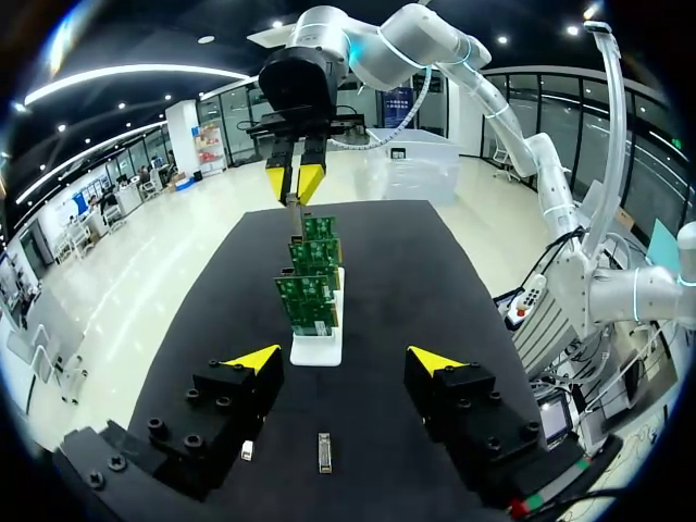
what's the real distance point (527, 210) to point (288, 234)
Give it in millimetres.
About 3437 millimetres apart.
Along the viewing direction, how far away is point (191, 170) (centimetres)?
Roughly 450.6 centimetres.
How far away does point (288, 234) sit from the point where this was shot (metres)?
Roughly 0.646 metres from the viewpoint.
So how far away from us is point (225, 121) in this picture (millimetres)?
4387 millimetres from the camera.
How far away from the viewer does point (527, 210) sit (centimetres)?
The camera is 254.4 centimetres from point (527, 210).
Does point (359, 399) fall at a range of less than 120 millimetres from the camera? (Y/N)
N
